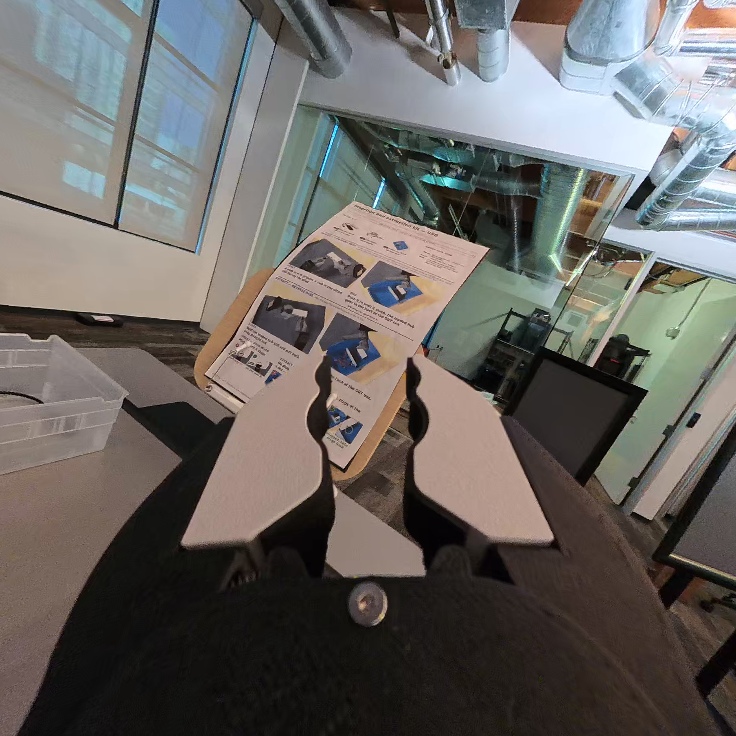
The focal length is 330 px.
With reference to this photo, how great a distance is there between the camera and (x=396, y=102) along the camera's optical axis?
273.4 centimetres

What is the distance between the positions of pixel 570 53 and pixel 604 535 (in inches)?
117.88

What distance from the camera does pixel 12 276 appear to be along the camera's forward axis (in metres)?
2.238

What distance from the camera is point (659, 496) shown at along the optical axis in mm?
3185

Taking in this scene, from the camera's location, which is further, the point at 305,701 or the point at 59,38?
the point at 59,38

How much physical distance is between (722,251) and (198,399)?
168.68 inches

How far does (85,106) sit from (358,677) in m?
3.424

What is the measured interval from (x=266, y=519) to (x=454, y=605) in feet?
0.125

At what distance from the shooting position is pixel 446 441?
0.279 feet

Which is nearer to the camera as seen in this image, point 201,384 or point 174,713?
point 174,713

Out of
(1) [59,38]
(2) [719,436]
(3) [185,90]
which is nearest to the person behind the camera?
(1) [59,38]

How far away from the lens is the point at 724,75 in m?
1.950

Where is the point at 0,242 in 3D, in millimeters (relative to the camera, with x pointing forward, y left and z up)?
(2128, 2328, 796)

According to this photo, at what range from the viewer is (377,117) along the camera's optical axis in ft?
9.244

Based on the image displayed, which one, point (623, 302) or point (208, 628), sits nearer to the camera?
point (208, 628)

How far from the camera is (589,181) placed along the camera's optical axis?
3.390 metres

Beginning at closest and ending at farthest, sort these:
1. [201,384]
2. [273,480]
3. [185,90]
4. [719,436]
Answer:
[273,480]
[201,384]
[185,90]
[719,436]

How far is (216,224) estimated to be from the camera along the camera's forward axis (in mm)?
3321

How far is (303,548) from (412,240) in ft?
1.868

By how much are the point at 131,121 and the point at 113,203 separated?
60.3 centimetres

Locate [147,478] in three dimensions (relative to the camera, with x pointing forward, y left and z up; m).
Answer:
(0.480, 0.323, -0.162)

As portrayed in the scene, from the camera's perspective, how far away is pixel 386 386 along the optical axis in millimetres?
452

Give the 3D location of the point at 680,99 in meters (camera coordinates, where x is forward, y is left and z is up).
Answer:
(1.845, -1.744, 1.501)
